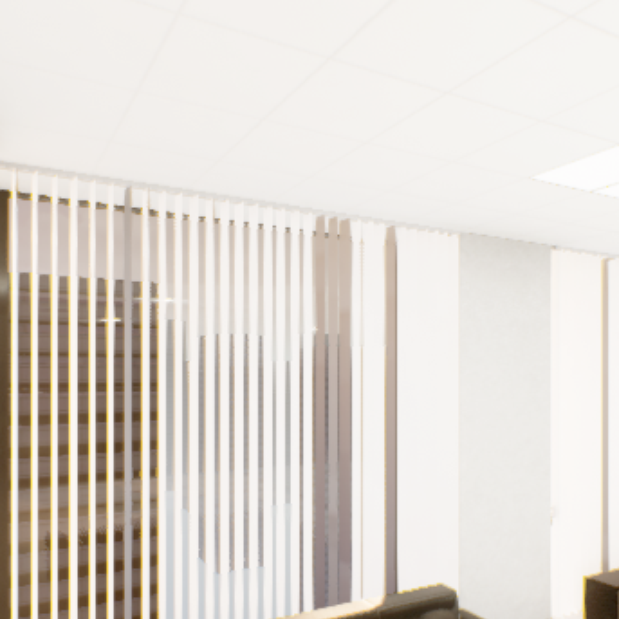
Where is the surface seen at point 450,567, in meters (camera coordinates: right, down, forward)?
(1.01, 1.88, 4.04)

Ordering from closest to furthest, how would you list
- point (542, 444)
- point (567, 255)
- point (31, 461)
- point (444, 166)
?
point (444, 166) < point (542, 444) < point (567, 255) < point (31, 461)

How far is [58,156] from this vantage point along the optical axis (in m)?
2.74

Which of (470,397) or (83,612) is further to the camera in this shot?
(83,612)

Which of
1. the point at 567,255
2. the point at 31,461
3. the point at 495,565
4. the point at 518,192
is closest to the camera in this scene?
the point at 518,192

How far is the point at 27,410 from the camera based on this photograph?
174 ft

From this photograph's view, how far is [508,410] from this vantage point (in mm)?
4360

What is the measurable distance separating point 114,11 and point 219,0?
0.30 meters

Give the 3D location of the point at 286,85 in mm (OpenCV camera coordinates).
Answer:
(-89, -773, 2145)

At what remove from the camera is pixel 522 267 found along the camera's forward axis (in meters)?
4.57

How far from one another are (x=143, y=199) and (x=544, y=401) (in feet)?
10.9

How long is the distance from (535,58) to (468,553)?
3293 millimetres

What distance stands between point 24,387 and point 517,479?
56.8 m

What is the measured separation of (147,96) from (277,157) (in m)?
0.76

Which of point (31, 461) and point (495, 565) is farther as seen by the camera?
point (31, 461)

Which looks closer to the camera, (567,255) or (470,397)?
(470,397)

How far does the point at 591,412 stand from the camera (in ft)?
260

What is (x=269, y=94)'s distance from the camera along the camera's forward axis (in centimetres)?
221

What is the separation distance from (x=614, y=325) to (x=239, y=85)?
3421 inches

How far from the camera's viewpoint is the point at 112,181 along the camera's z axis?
3.05 m

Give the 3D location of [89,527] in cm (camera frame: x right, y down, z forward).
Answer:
(-2195, 2186, 5428)

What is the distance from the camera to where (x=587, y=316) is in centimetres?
8120

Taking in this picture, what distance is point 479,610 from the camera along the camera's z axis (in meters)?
4.04
